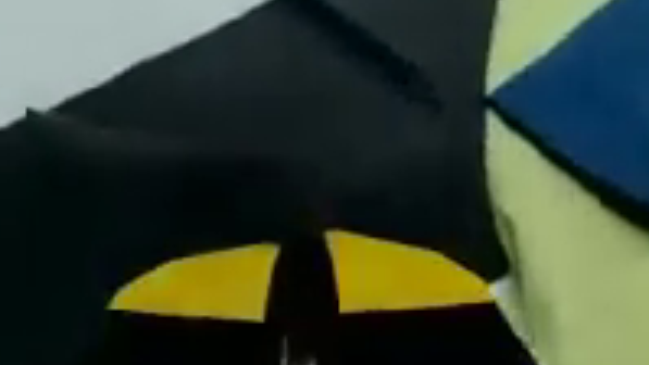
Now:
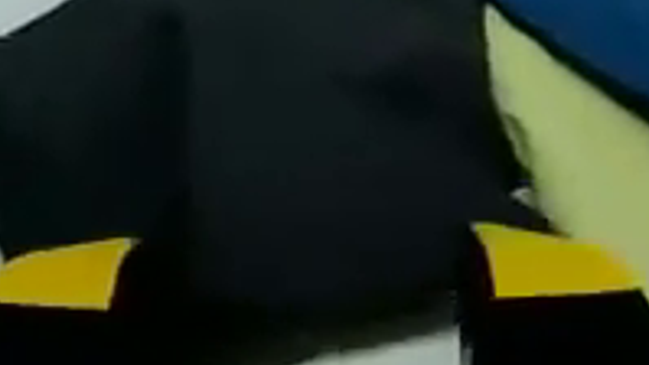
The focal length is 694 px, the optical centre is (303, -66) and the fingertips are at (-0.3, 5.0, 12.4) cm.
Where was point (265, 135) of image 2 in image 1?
[280, 222]
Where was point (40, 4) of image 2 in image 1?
[79, 84]
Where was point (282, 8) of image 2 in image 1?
[300, 104]
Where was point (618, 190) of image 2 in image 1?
[594, 283]
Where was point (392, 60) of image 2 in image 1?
[396, 160]
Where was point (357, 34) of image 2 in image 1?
[366, 134]
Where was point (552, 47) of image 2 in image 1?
[545, 149]
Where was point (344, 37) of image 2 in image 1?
[355, 135]
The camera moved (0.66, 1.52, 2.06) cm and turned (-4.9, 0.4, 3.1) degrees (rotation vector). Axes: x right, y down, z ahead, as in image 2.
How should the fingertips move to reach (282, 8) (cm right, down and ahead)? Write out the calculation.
Same point in image 1: (300, 104)
Lens distortion: too large to triangulate
Depth ≈ 21.6 cm
Right of the camera = (x − centre x) × depth ÷ focal length = (282 − 303) × 21.6 ÷ 694 = -0.7 cm
Down from the camera = (y − centre y) × depth ÷ focal length = (8 − (-66)) × 21.6 ÷ 694 = 2.3 cm
Offset = (right, down, depth) − fingertips = (-0.7, 2.3, 21.6) − (-0.3, 5.0, 12.4) = (-0.4, -2.7, 9.2) cm
Between the fingers? no
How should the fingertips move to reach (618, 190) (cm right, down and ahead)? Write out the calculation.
Same point in image 1: (594, 283)
Lens distortion: too large to triangulate
Depth ≈ 17.4 cm
Right of the camera ≈ 9.0 cm
Down from the camera ≈ 7.3 cm
Offset = (right, down, depth) − fingertips = (9.0, 7.3, 17.4) − (-0.3, 5.0, 12.4) = (9.3, 2.3, 5.0) cm
Between the fingers? no
